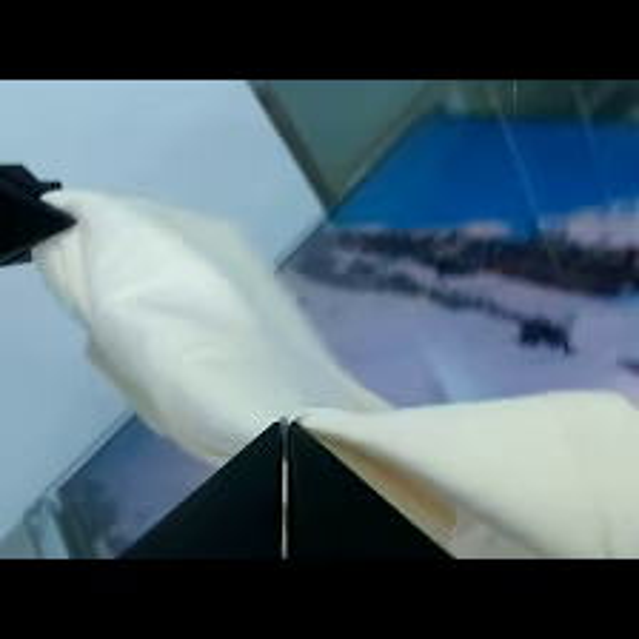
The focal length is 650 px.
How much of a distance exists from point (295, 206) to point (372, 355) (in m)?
0.473

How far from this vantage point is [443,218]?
3.317ft

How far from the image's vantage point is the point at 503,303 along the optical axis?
2.689ft

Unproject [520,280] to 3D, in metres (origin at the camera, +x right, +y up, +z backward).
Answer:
(0.308, 0.094, -0.829)

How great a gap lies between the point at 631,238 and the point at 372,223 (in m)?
0.443

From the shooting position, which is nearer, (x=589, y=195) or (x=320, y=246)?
(x=589, y=195)

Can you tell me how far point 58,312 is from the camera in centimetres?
108.3

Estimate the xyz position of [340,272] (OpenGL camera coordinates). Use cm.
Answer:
(10.6, 13.7, -108.2)

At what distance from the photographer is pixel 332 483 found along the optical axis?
0.495 feet

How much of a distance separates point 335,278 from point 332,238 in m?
0.122

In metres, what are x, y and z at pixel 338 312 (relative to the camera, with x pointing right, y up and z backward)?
(0.095, 0.066, -1.014)

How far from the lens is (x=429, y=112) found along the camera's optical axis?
4.111 feet

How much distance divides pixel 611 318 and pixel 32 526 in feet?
3.042

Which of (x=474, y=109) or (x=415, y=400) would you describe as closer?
(x=415, y=400)

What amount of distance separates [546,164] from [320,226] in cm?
41.3

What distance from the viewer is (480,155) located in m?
1.059

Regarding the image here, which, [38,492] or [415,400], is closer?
[415,400]

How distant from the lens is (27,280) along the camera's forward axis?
1043mm

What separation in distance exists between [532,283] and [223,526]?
768 mm

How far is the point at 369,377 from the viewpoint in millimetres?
871

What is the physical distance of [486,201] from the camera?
0.975 m
